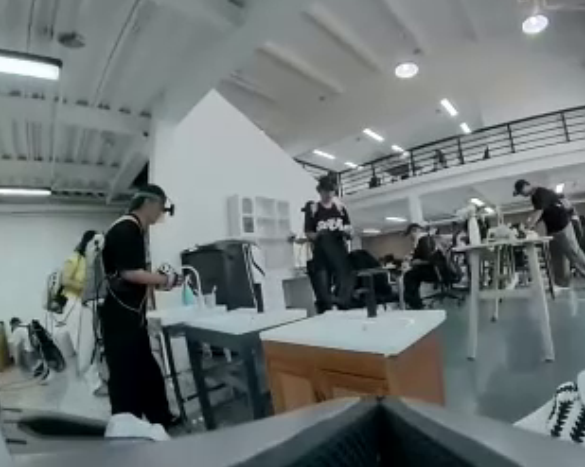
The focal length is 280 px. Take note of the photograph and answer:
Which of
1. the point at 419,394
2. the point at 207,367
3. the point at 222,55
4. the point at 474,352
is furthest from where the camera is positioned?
the point at 222,55

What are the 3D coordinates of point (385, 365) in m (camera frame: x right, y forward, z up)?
(0.233, 0.688, -0.357)

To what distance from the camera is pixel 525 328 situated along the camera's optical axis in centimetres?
175.6

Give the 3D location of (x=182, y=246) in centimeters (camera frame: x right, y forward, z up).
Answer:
(-115.7, 309.5, -12.7)

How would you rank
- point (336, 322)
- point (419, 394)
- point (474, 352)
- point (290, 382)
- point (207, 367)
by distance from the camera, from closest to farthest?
point (419, 394), point (290, 382), point (336, 322), point (474, 352), point (207, 367)

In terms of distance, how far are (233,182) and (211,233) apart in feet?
2.975

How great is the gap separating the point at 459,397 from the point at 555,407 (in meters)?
0.616

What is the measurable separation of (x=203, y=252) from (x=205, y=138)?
7.169 feet

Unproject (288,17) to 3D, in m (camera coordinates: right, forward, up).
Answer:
(-0.109, 1.776, 1.461)

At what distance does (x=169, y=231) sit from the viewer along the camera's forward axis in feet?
9.928

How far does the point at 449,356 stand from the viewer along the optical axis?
1.608 meters

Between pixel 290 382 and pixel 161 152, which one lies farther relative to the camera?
pixel 161 152

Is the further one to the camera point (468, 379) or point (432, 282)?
point (432, 282)

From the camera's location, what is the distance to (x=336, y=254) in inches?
85.13

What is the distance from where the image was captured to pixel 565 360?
1033 mm

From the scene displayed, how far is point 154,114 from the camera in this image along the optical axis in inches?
126.65

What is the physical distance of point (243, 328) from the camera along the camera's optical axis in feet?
4.617

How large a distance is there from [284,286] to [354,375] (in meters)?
3.829

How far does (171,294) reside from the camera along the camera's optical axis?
2947 millimetres

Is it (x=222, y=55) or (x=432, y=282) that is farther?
(x=432, y=282)

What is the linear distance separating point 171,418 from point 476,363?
2152 millimetres

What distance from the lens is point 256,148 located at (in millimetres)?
5034

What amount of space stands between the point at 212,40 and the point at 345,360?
250.5 centimetres
